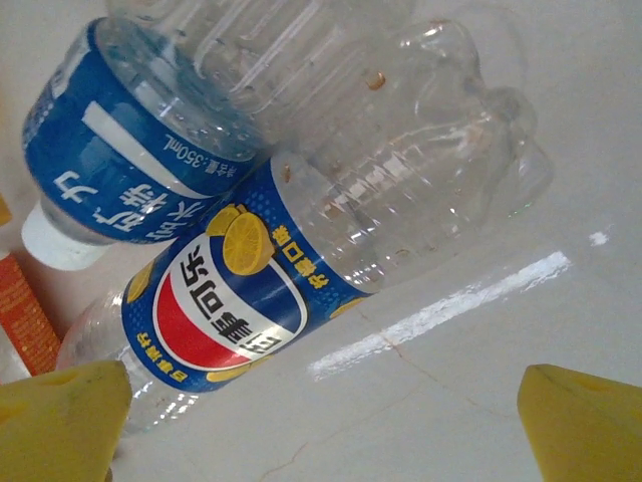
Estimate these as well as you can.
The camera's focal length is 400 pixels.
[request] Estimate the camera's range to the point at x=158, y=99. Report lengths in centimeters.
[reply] Roughly 10.8 cm from the viewpoint.
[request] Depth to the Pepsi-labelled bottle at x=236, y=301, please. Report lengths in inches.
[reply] I'd estimate 4.6 in.
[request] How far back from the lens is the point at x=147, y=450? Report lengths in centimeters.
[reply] Its depth is about 23.6 cm.
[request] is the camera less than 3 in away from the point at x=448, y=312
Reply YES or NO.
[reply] NO.
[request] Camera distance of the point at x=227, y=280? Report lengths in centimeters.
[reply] 11.5 cm or so.
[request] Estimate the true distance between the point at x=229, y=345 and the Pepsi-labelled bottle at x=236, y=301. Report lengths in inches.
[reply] Around 0.7 in, point to point.
